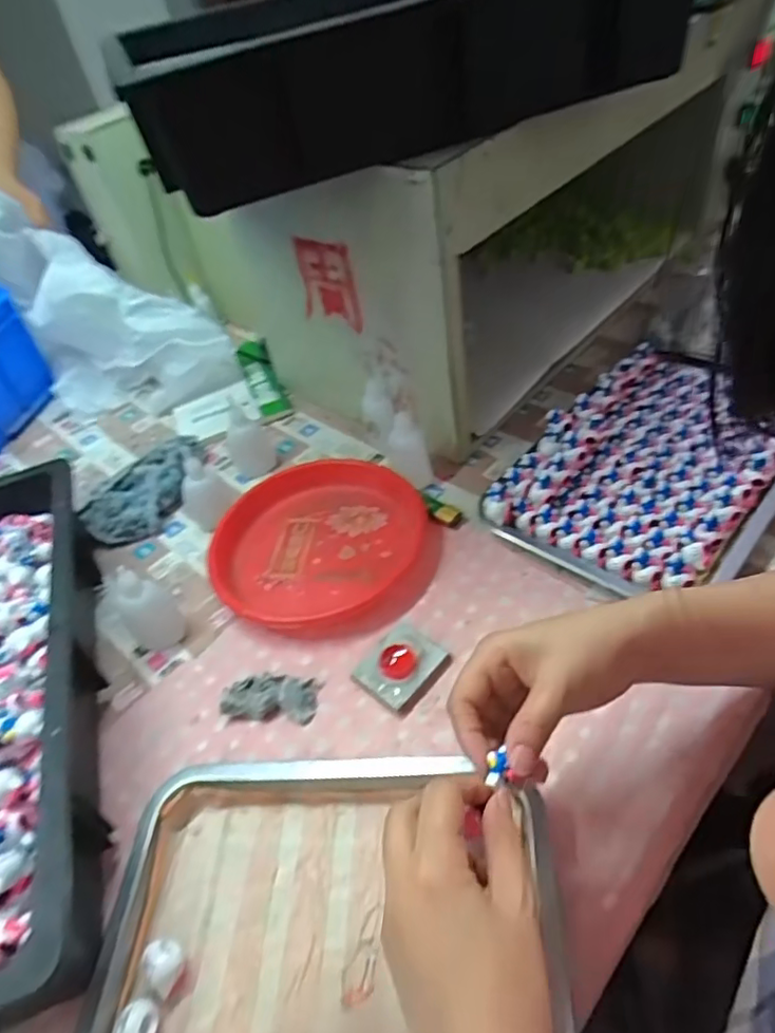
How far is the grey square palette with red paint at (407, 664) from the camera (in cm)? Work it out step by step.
Opposite edges: (426, 635), (374, 698)
True span ≈ 6.4 cm
Span in pixels = √((426 - 374)² + (698 - 635)²) = 82 px
Focal length ≈ 610 px
Distance from the camera = focal length × true span / span in pixels = 610 × 6.4 / 82 = 47.6 cm
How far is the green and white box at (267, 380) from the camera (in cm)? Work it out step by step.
Opposite edges: (246, 339), (279, 418)
True span ≈ 11.2 cm
Span in pixels = √((279 - 246)² + (418 - 339)²) = 86 px
Distance from the camera = focal length × true span / span in pixels = 610 × 11.2 / 86 = 79.4 cm
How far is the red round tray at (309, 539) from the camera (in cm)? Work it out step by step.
Opposite edges: (208, 549), (441, 549)
True span ≈ 21.6 cm
Span in pixels = 441 - 208 = 233 px
Distance from the camera = focal length × true span / span in pixels = 610 × 21.6 / 233 = 56.5 cm
